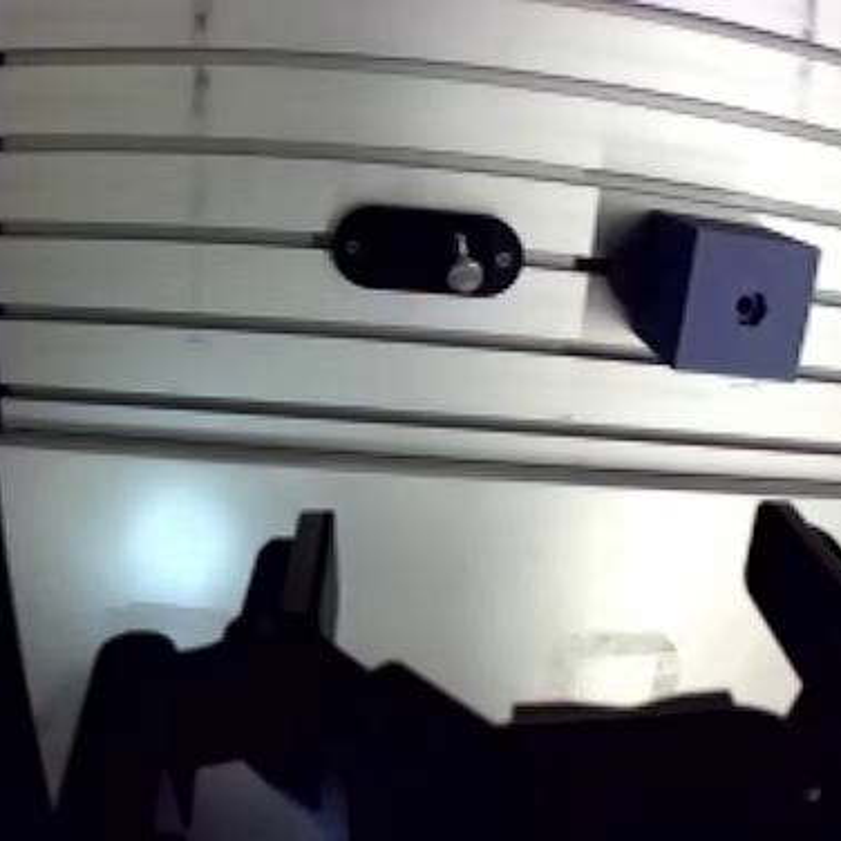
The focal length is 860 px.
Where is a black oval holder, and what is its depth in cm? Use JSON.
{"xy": [428, 249], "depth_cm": 45.6}
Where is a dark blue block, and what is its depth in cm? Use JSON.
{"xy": [719, 294], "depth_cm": 41.1}
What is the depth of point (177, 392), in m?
0.492
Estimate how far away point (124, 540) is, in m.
0.512
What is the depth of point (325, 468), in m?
0.501
